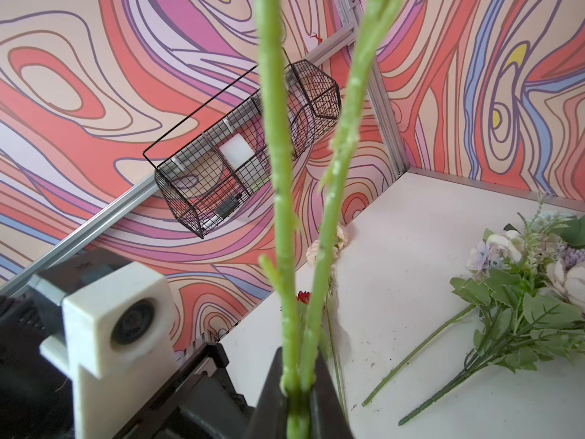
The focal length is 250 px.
Give me the range from the camera to the surface at (311, 367). [centimetres] Answer: The depth is 7.5 centimetres.
Is the surface at (483, 272) less than 10 centimetres from the camera? Answer: no
The surface at (257, 231) — depth? [centimetres] Answer: Maybe 66.4 centimetres.
Has the surface at (134, 247) got more than 24 centimetres of space between it and the camera? Answer: yes
how about the surface at (335, 34), is it farther than 30 centimetres from the camera Answer: yes
does the surface at (71, 94) exceed 110 centimetres in distance from the camera Answer: no
